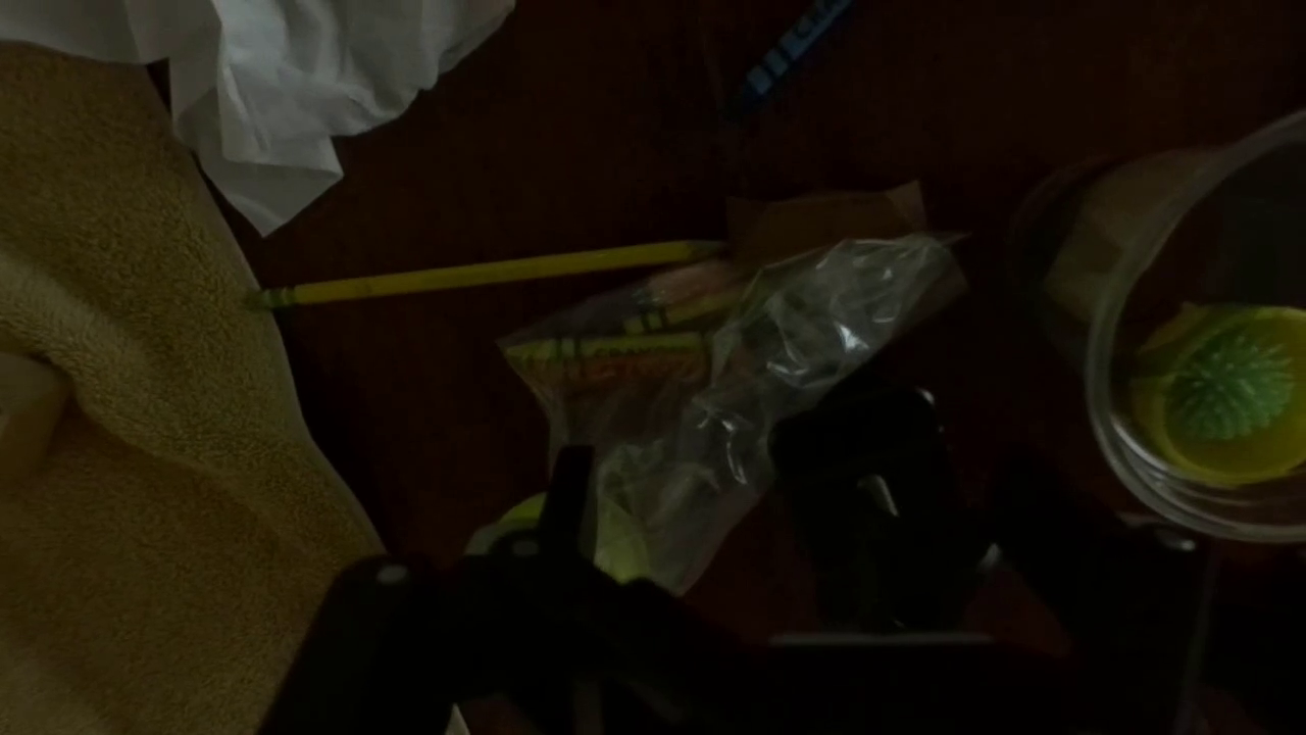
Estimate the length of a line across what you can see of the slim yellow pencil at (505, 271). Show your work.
Actual span ≈ 16.9 cm
Opposite edges: (258, 300), (722, 246)
Apparent span = √((722 - 258)² + (300 - 246)²) = 467 px
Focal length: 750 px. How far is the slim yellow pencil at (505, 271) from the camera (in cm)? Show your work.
Depth = focal length × actual span / apparent span = 750 × 16.9 / 467 = 27.1 cm
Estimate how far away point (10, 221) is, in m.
0.26
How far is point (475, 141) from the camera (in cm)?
25.3
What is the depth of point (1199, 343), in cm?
23.0
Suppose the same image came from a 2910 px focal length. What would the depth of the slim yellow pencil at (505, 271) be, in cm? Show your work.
Depth = focal length × actual span / apparent span = 2910 × 16.9 / 467 = 105.3 cm
